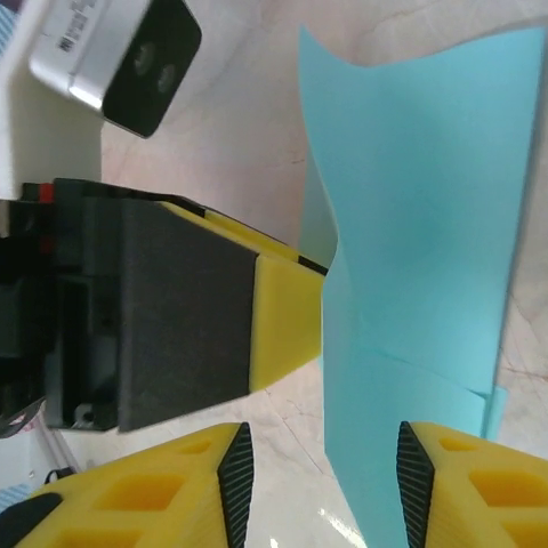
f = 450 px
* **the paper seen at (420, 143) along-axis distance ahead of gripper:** 8.1 cm
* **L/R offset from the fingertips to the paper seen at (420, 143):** Right by 3.1 cm
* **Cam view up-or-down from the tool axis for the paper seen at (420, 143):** Up
